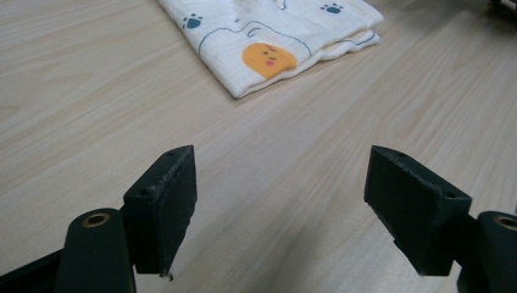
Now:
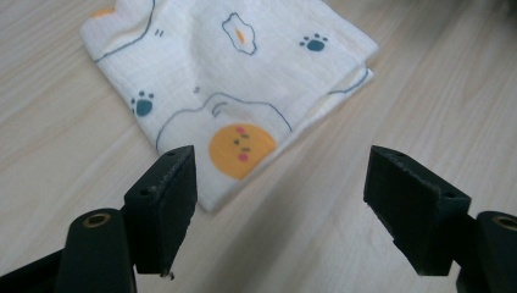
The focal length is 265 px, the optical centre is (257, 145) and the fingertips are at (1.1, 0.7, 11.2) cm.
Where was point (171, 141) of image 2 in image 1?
[213, 43]
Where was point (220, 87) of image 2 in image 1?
[256, 18]
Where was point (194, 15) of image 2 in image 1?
out of view
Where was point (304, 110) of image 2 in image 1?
[322, 42]
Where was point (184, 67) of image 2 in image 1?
[229, 7]
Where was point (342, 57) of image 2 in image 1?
[354, 18]
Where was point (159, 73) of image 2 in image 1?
[208, 7]
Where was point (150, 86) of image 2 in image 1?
[200, 12]
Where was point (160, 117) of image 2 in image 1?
[206, 29]
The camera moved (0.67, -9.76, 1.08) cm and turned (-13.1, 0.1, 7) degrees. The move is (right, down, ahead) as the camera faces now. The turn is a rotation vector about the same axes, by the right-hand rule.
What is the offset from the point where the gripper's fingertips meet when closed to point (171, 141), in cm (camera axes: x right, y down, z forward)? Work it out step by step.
In image 1: (213, 43)
Lens distortion: small
With the camera's turn undone = (213, 43) rotated by (13.1, -0.1, -7) degrees = (189, -27)
Shift in y = -27 − 141 = -168 px
Pixels from centre = -27 − 145 = -172 px
Depth = (focal length × move down − pixels from centre × move ahead) ÷ shift = (265 × (-9.76) − (-172) × 1.08) ÷ (-168) = (-2586.4 − (-185.76)) ÷ (-168) = -2400.64 ÷ (-168) = 14.3 cm
Right of the camera = (x − centre x) × depth ÷ focal length = (171 − 257) × 14.3 ÷ 265 = -4.6 cm
Down from the camera = (y − centre y) × depth ÷ focal length = (141 − 145) × 14.3 ÷ 265 = -0.2 cm
Offset = (right, down, depth) − fingertips = (-4.6, -0.2, 14.3) − (1.1, 0.7, 11.2) = (-5.7, -0.9, 3.1) cm
Is that point where the fingertips would close? no
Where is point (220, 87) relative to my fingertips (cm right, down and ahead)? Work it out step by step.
In image 1: (256, 18)
Lens distortion: small
With the camera's turn undone = (256, 18) rotated by (13.1, -0.1, -7) degrees = (233, -66)
Shift in y = -66 − 87 = -153 px
Pixels from centre = -66 − 145 = -211 px
Depth = (focal length × move down − pixels from centre × move ahead) ÷ shift = (265 × (-9.76) − (-211) × 1.08) ÷ (-153) = (-2586.4 − (-227.88)) ÷ (-153) = -2358.52 ÷ (-153) = 15.4 cm
Right of the camera = (x − centre x) × depth ÷ focal length = (220 − 257) × 15.4 ÷ 265 = -2.2 cm
Down from the camera = (y − centre y) × depth ÷ focal length = (87 − 145) × 15.4 ÷ 265 = -3.4 cm
Offset = (right, down, depth) − fingertips = (-2.2, -3.4, 15.4) − (1.1, 0.7, 11.2) = (-3.3, -4.1, 4.2) cm
Is that point where the fingertips would close? no
